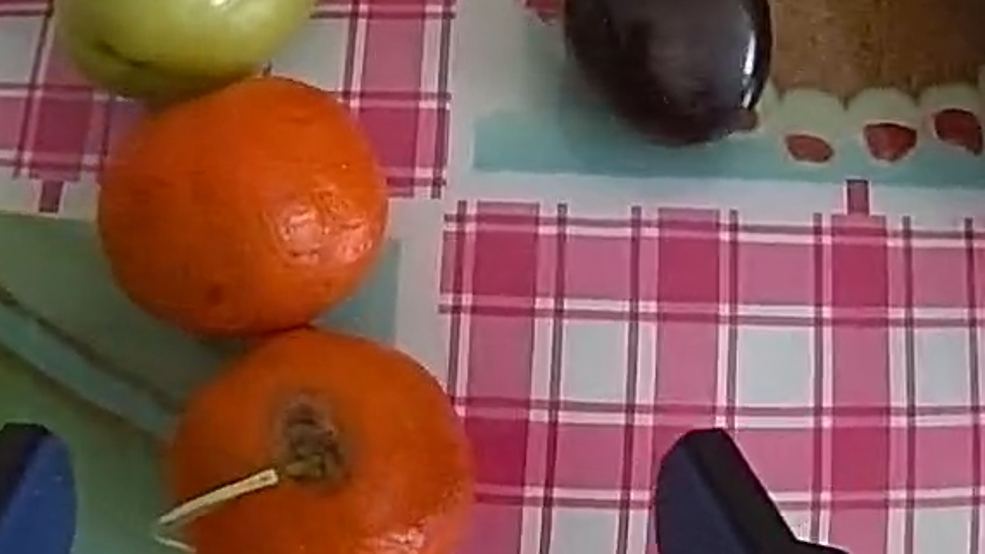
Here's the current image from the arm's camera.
(1) Is the orange at [244, 207] too wide to go between the gripper's fingers at their full opening of 20mm?
Solution: Yes.
(2) In which direction, left or right, would the orange at [244, 207] need to slide to be horizontally centred in this wrist-camera image?
Solution: right
